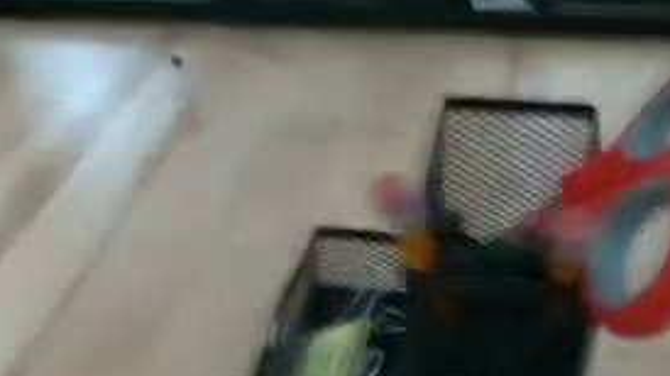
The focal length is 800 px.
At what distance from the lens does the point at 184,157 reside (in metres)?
0.455

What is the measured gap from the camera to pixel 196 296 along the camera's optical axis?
1.163ft

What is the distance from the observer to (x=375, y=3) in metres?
0.585

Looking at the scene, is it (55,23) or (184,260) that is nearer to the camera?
(184,260)

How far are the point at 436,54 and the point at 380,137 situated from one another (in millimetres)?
116

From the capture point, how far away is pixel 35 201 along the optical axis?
42.7 cm

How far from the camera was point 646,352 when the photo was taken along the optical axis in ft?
1.012

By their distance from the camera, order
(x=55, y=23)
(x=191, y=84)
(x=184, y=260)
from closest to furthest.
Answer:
(x=184, y=260), (x=191, y=84), (x=55, y=23)

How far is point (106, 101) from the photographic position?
0.518m

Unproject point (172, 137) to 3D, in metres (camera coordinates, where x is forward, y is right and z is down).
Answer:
(0.474, -0.094, -0.028)

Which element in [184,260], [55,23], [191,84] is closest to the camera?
[184,260]

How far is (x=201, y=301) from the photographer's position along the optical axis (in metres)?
0.351

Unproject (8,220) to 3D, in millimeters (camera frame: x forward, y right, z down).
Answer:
(414, -167, 18)

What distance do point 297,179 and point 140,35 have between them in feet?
0.784

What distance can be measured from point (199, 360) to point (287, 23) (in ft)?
1.120

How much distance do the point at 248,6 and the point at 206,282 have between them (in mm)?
299

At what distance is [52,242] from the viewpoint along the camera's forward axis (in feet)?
1.296

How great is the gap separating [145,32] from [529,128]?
16.17 inches

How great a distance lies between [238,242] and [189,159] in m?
0.086

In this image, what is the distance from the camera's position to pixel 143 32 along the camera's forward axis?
609 mm

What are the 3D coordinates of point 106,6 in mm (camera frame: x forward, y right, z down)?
(629, -173, -136)
